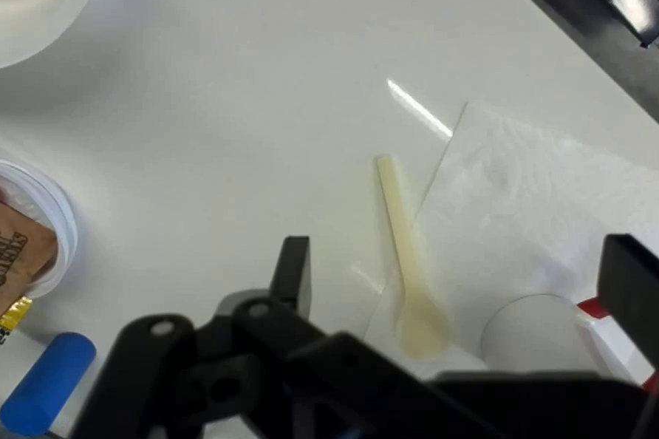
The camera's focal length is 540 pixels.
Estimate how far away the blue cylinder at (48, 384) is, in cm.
33.3
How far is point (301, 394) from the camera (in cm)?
9.4
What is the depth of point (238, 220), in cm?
33.5
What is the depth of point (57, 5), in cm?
21.1
